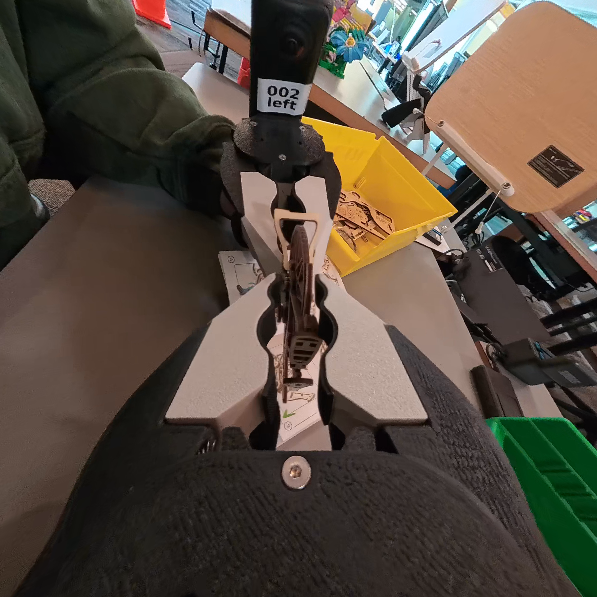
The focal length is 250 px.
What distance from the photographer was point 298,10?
0.135 m

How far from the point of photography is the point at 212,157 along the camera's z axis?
0.257m

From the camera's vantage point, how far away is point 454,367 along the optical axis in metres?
0.368

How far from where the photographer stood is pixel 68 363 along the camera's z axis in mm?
168

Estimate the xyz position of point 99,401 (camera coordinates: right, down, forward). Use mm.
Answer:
(-131, 68, 164)

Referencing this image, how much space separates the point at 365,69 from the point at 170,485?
1662mm

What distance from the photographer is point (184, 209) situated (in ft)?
0.961

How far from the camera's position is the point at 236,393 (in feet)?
0.229

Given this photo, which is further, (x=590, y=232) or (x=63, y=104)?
(x=590, y=232)

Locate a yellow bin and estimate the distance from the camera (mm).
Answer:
[387, 181], 511 mm

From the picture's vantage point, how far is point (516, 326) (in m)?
0.485

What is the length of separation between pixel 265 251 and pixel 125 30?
27.9 cm

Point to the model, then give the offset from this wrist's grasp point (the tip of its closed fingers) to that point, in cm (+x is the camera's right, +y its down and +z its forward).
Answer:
(299, 349), offset (0.1, 3.8, -3.2)

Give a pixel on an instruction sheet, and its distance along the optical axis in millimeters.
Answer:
(239, 271), 223 millimeters

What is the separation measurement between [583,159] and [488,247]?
0.681 feet

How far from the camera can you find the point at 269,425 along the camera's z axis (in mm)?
194

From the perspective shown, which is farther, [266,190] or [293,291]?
[266,190]

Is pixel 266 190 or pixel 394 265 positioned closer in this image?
pixel 266 190

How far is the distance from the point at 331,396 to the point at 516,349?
1.665 ft

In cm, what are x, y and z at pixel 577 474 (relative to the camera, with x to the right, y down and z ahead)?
(25.8, 16.3, 23.2)
